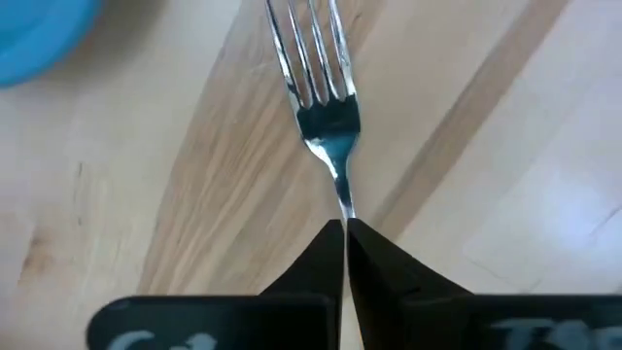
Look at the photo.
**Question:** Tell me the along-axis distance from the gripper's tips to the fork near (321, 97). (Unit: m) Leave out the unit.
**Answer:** 0.022

